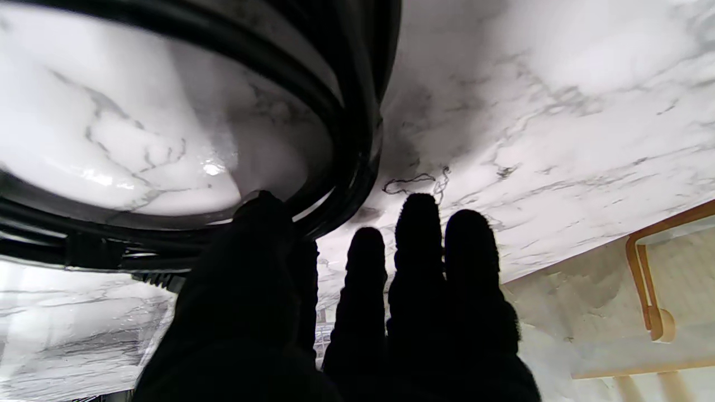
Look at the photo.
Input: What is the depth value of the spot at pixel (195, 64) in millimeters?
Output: 67 millimetres
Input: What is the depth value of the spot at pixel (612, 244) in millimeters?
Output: 507 millimetres
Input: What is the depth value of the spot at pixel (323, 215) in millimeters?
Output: 121 millimetres
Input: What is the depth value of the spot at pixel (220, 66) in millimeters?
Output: 69 millimetres
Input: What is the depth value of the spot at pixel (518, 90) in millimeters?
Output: 95 millimetres
